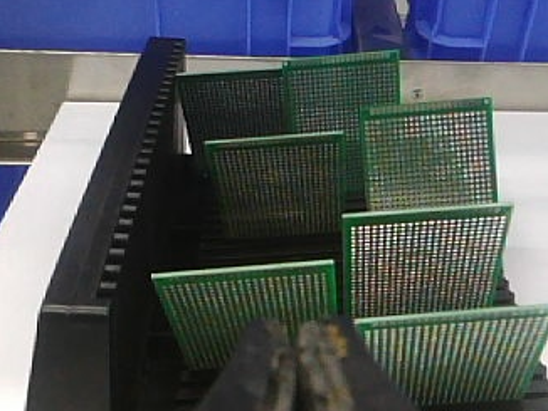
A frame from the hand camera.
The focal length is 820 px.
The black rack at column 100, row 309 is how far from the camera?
Depth: 0.247 m.
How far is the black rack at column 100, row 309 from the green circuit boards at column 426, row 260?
About 0.127 m, straight-line.
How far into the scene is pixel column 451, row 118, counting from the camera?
Its depth is about 0.372 m.
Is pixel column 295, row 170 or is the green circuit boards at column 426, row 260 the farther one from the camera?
Pixel column 295, row 170 is further.
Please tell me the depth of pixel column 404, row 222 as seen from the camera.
Close to 0.292 m.
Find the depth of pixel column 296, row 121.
Depth: 0.429 m.
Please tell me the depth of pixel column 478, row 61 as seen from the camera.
The camera is 0.604 m from pixel column 478, row 61.
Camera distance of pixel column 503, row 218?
Pixel column 503, row 218 sits about 0.292 m away.
